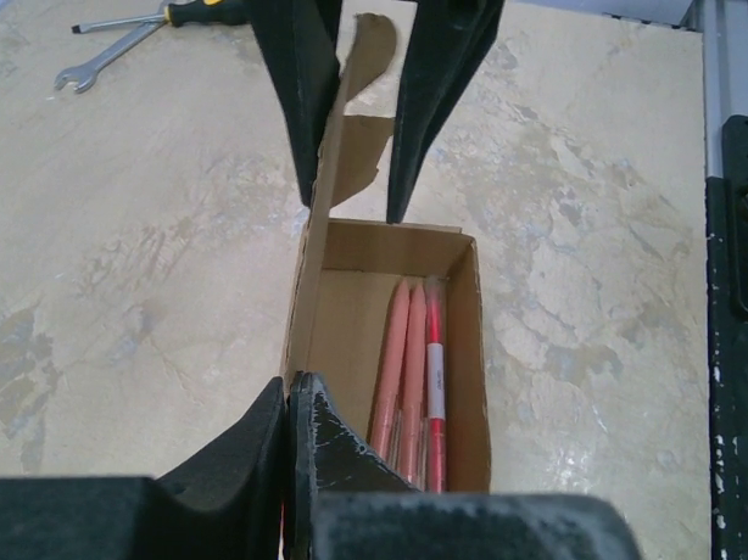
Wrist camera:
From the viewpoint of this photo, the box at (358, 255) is 353 mm away.
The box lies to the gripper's right.
